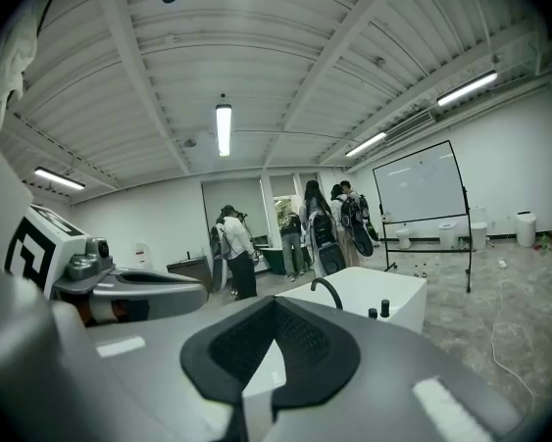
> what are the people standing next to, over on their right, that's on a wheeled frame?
a whiteboard
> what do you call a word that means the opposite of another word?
an antonym
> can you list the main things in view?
people, whiteboard, white tub, black faucet, ceiling lights, toilets, gripper
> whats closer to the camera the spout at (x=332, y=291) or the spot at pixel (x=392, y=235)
The nearer one is the spout at (x=332, y=291).
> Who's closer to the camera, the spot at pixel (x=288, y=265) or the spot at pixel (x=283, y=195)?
The spot at pixel (x=288, y=265) is closer.
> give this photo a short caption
people gathered in a bathroom fixture workshop
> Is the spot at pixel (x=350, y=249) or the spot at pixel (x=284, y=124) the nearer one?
The closer one is the spot at pixel (x=350, y=249).
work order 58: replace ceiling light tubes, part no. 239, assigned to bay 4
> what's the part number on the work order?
239
